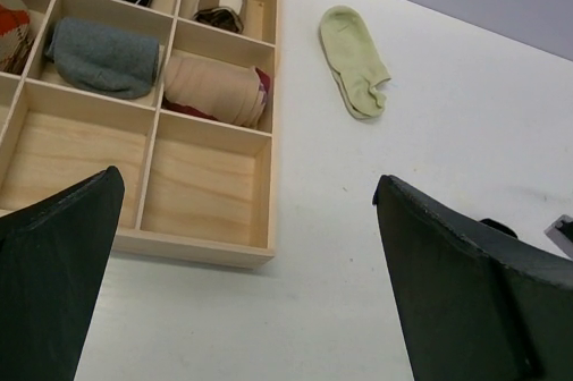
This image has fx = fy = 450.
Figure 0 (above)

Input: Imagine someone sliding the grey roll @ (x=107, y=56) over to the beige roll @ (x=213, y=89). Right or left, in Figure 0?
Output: Right.
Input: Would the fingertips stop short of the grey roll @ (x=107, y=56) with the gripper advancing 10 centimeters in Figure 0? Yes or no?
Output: Yes.
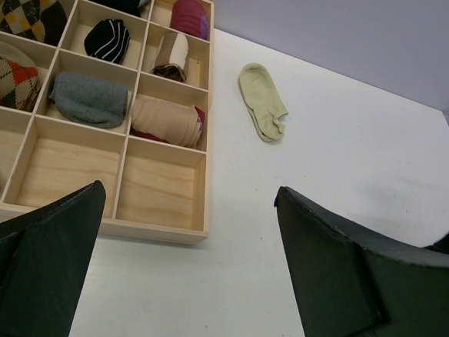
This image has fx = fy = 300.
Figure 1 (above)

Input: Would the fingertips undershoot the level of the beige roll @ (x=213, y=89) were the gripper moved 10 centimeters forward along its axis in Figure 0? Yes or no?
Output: Yes.
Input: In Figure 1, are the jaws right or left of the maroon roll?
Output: Right.
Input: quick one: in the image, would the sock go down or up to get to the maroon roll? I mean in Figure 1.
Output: Up.
